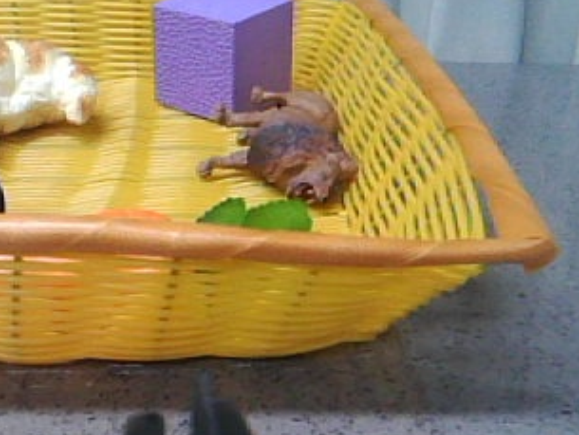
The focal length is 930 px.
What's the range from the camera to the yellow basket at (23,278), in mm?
262mm, roughly.

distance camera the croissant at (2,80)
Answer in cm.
48.0cm, roughly.

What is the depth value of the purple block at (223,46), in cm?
Approximately 50.9cm.

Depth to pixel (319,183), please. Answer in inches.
It's about 16.9in away.

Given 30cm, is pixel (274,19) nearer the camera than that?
no

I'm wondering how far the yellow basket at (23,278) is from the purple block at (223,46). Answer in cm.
Estimated: 27.4cm.

